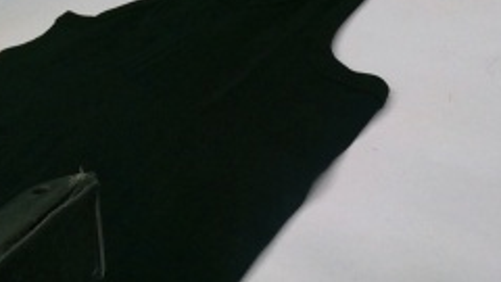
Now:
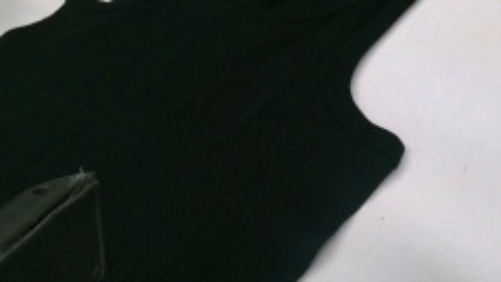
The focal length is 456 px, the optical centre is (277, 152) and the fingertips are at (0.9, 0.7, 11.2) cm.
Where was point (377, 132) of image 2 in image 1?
[361, 78]
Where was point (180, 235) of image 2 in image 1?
[176, 187]
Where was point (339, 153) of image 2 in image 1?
[326, 100]
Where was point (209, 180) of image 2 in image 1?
[201, 139]
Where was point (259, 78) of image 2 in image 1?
[244, 53]
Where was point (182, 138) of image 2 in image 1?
[173, 109]
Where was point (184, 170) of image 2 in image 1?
[177, 134]
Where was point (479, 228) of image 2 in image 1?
[470, 144]
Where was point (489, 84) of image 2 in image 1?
[464, 28]
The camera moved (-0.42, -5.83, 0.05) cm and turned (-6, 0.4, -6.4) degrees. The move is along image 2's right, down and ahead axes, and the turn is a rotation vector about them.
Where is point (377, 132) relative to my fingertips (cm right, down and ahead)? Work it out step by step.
In image 1: (361, 78)
Lens distortion: small
Corrected for the turn = (361, 78) rotated by (6, -0.4, 6.4) degrees = (370, 38)
Shift in y = 38 − 132 = -94 px
Pixels from centre = 38 − 152 = -114 px
Depth = (focal length × move down − pixels from centre × move ahead) / shift = (456 × (-5.83) − (-114) × 0.05) / (-94) = (-2658.48 − (-5.7)) / (-94) = -2652.78 / (-94) = 28.2 cm
Right of the camera = (x − centre x) × depth / focal length = (377 − 277) × 28.2 / 456 = 6.2 cm
Down from the camera = (y − centre y) × depth / focal length = (132 − 152) × 28.2 / 456 = -1.2 cm
Offset = (right, down, depth) − fingertips = (6.2, -1.2, 28.2) − (0.9, 0.7, 11.2) = (5.3, -1.9, 17.0) cm
Would closing now pinch that exact spot? no
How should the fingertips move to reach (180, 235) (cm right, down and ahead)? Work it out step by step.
In image 1: (176, 187)
Lens distortion: small
Corrected for the turn = (176, 187) rotated by (6, -0.4, 6.4) degrees = (172, 128)
Shift in y = 128 − 235 = -107 px
Pixels from centre = 128 − 152 = -24 px
Depth = (focal length × move down − pixels from centre × move ahead) / shift = (456 × (-5.83) − (-24) × 0.05) / (-107) = (-2658.48 − (-1.2)) / (-107) = -2657.28 / (-107) = 24.8 cm
Right of the camera = (x − centre x) × depth / focal length = (180 − 277) × 24.8 / 456 = -5.3 cm
Down from the camera = (y − centre y) × depth / focal length = (235 − 152) × 24.8 / 456 = 4.5 cm
Offset = (right, down, depth) − fingertips = (-5.3, 4.5, 24.8) − (0.9, 0.7, 11.2) = (-6.2, 3.8, 13.6) cm
Would closing now pinch that exact spot? no
